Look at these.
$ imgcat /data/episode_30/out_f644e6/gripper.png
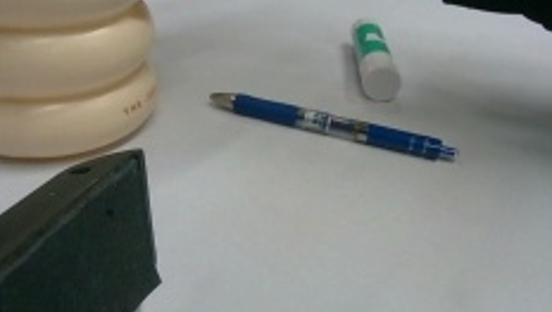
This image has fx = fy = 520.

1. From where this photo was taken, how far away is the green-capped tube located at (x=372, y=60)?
About 0.342 m from the camera.
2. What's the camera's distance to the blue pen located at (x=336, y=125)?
Depth: 0.300 m.
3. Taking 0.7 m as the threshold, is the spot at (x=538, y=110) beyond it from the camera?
no
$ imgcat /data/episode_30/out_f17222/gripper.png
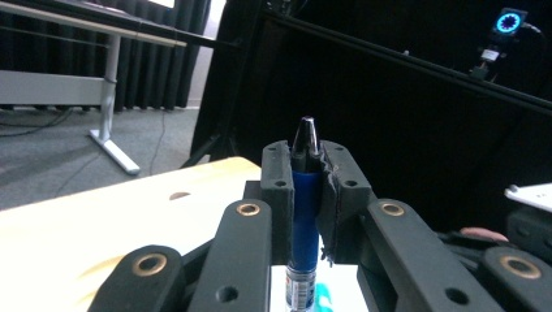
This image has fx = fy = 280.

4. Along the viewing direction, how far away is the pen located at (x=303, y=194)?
It's about 0.093 m away.
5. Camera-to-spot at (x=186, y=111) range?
2.645 m.
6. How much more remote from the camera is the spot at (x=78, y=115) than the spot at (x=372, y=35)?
Close to 0.764 m.
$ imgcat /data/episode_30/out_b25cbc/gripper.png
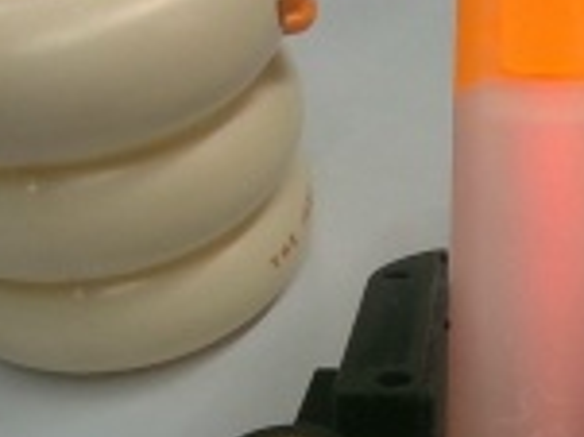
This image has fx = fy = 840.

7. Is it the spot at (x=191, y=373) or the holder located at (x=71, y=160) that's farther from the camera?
The spot at (x=191, y=373), I'd say.
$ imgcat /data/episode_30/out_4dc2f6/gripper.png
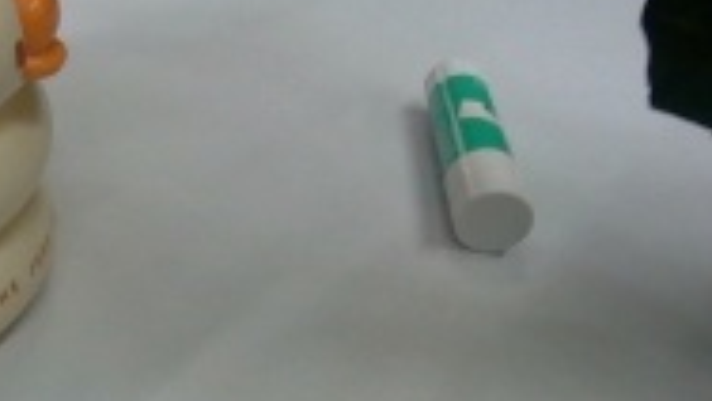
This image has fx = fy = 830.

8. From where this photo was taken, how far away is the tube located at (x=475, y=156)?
Close to 0.289 m.
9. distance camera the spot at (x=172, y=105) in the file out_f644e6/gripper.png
The camera is 0.318 m from the spot at (x=172, y=105) in the file out_f644e6/gripper.png.
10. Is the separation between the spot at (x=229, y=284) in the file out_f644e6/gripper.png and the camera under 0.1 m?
no
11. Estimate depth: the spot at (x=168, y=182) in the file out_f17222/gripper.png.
Roughly 0.516 m from the viewpoint.
